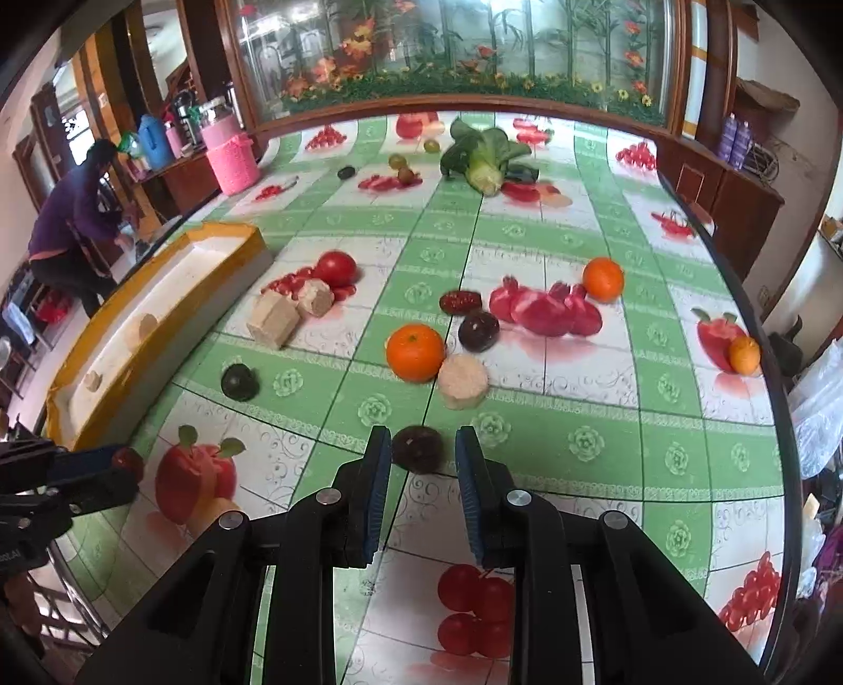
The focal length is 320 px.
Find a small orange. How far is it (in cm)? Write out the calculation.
Pixel: (414, 348)
Opposite edges: (385, 353), (444, 353)
Apparent size = 444 - 385 = 59 px
Real size ~ 3.4 cm
Distance from the camera = focal length * real size / apparent size = 320 * 3.4 / 59 = 18.4 cm
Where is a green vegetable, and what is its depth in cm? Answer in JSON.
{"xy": [481, 155], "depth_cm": 32.4}
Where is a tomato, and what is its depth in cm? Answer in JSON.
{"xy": [335, 267], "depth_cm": 24.1}
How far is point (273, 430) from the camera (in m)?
0.185
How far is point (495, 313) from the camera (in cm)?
22.7
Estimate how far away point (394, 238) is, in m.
0.294
